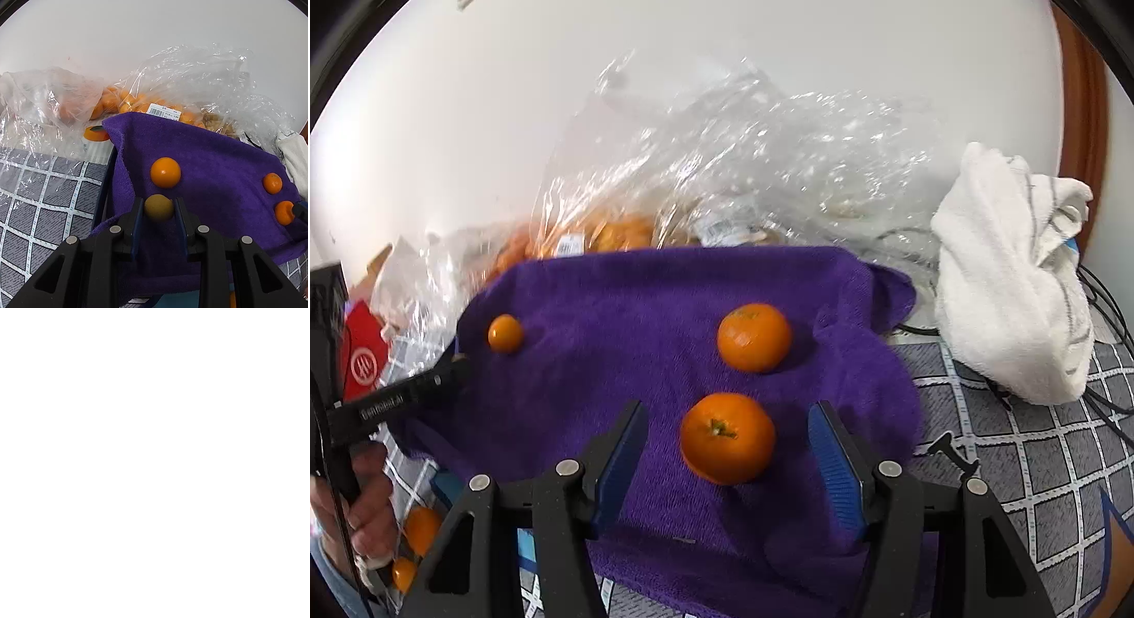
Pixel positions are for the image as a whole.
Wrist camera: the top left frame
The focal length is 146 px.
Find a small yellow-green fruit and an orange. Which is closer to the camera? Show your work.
Small yellow-green fruit: pixel (159, 207), depth ≈ 10.8 cm
Orange: pixel (165, 172), depth ≈ 15.0 cm
Depths: 10.8 < 15.0
Answer: small yellow-green fruit
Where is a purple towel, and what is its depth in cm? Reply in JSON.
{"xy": [220, 165], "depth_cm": 22.2}
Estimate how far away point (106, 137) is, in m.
0.21
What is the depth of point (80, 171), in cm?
15.0
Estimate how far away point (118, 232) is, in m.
0.07
